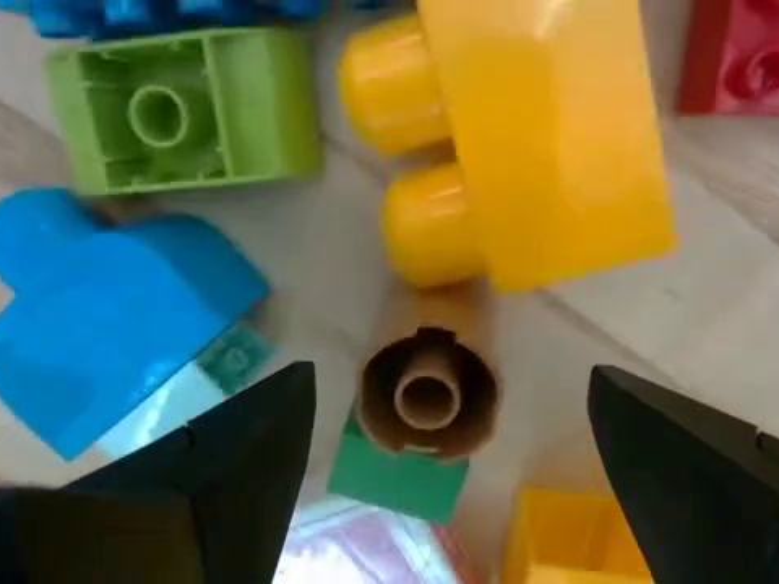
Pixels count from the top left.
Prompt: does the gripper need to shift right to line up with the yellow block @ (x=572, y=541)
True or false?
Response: True.

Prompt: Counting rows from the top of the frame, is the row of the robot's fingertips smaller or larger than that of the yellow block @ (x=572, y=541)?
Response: Smaller.

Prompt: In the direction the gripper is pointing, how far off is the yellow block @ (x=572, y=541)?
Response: 1.6 cm.

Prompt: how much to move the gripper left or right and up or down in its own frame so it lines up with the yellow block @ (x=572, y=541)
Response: 3.5 cm right, 5.8 cm down.

